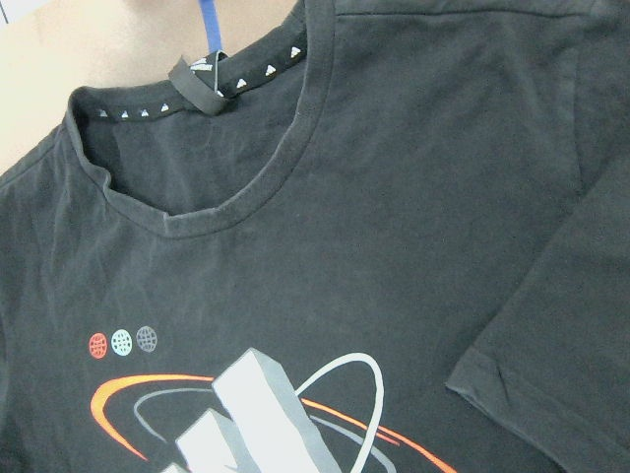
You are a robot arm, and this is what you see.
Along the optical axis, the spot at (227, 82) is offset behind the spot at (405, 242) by 40 millimeters.
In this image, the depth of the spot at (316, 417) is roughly 260 millimeters.
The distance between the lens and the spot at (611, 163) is 202 millimeters.
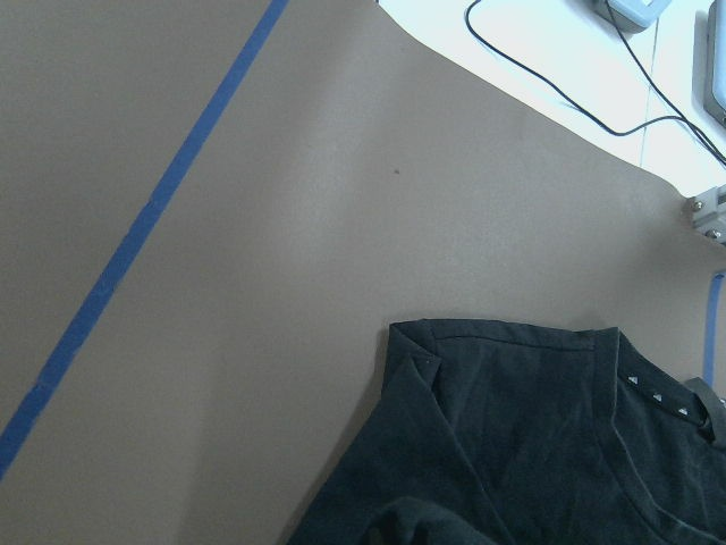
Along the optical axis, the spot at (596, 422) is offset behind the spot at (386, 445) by 50 millimeters.
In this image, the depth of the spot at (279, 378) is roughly 279 millimeters.
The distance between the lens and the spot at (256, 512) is 254 millimeters.
